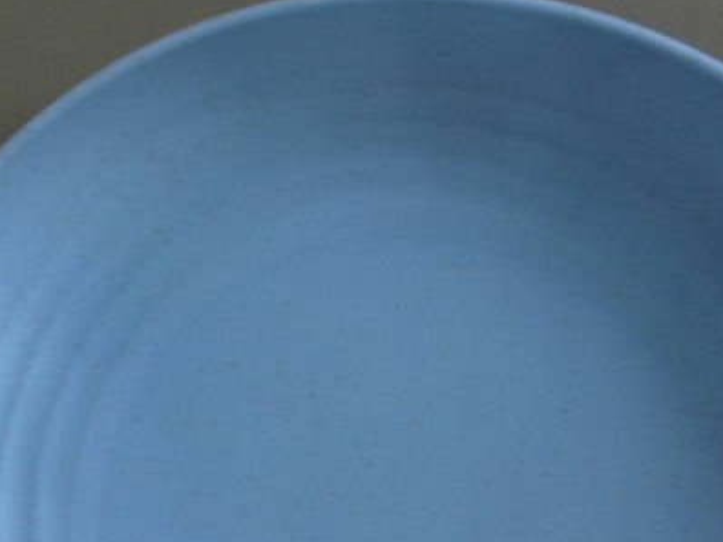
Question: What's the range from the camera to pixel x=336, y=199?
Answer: 6.9 inches.

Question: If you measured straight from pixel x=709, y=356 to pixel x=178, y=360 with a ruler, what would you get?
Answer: 4.3 inches.

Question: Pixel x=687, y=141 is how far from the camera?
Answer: 6.1 inches.

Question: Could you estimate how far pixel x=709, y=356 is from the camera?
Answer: 6.6 inches.

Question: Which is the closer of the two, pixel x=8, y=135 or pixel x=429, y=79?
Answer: Pixel x=429, y=79.

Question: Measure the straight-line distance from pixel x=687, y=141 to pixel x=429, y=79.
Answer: 1.9 inches.

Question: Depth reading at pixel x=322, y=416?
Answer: 7.1 inches.

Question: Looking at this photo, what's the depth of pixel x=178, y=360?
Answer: 7.2 inches.

